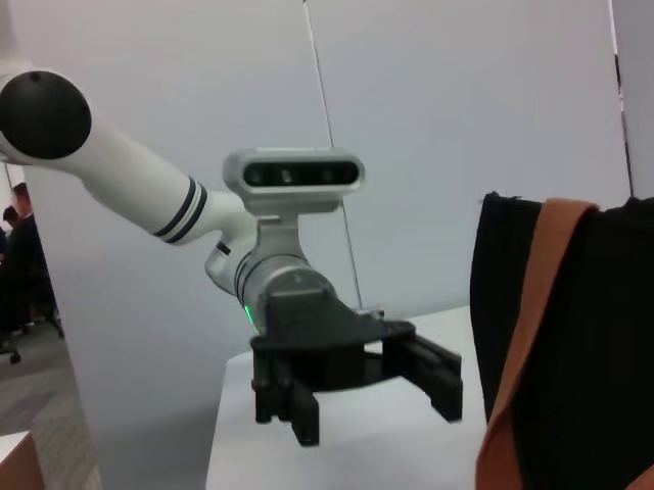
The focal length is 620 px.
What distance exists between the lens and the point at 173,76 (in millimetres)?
800

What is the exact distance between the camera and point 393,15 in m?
0.821

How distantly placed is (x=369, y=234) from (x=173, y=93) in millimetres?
319

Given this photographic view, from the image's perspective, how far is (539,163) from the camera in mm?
875

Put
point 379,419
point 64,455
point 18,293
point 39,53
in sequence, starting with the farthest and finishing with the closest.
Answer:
point 18,293 → point 64,455 → point 39,53 → point 379,419

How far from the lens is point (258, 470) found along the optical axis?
1.656 ft

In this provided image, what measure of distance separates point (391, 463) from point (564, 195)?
552 millimetres

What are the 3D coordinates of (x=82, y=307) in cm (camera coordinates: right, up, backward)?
(-33.3, -8.1, -82.5)

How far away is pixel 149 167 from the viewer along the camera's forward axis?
491mm

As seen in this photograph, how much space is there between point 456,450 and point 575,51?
615 mm

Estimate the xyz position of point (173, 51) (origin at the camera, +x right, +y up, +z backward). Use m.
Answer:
(-0.205, 0.249, -0.796)

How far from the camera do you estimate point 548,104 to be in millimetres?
863

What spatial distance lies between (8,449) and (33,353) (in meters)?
2.945

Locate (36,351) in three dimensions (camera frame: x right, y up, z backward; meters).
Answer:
(-1.839, -0.652, -3.862)

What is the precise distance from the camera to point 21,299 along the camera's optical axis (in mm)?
4173

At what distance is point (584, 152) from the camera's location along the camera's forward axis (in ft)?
2.886

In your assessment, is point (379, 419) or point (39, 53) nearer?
point (379, 419)

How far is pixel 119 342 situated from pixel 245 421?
1.015 feet

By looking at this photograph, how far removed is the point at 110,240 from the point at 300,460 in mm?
448

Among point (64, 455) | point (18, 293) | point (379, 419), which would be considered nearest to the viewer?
point (379, 419)

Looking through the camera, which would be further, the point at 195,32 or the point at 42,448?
the point at 42,448

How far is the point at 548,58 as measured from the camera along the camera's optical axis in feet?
2.801

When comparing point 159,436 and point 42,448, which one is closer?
point 159,436
